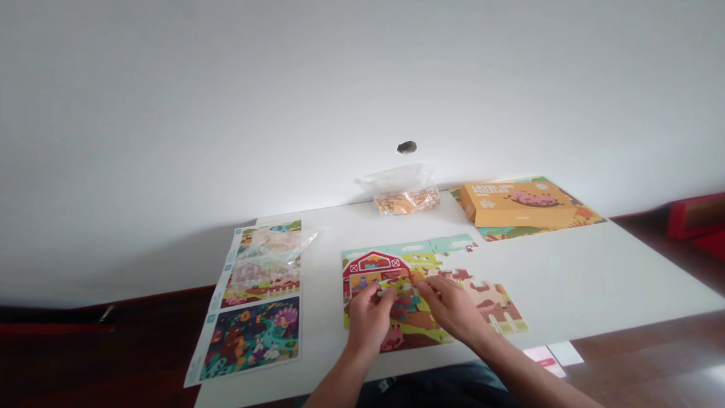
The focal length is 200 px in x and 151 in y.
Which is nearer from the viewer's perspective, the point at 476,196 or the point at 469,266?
the point at 469,266

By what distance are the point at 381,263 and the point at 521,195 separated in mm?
397

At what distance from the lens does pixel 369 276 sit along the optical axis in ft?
1.40

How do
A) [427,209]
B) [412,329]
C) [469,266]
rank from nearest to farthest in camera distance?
[412,329] → [469,266] → [427,209]

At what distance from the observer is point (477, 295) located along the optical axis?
0.37 metres

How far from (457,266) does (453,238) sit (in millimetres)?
81

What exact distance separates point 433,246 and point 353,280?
20.1cm

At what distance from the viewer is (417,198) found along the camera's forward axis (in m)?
0.51

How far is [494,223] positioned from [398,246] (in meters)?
0.24

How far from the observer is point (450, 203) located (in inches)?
21.00

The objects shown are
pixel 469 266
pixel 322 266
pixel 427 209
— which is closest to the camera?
pixel 469 266

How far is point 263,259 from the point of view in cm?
44.1

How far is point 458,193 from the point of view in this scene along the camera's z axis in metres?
0.55

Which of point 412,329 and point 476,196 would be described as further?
point 476,196

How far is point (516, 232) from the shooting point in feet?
1.46

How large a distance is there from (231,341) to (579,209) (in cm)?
84.2

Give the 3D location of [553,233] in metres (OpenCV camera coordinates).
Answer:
(0.447, 0.091, 0.430)

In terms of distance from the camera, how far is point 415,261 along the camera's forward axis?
431 mm

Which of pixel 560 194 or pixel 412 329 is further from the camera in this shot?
pixel 560 194

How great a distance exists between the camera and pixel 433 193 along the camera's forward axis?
50.9 centimetres

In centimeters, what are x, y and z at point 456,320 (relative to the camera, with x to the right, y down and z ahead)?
(13.0, 21.2, 27.2)

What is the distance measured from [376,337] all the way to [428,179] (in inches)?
16.40

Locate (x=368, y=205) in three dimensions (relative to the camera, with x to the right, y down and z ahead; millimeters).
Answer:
(18, 4, 563)
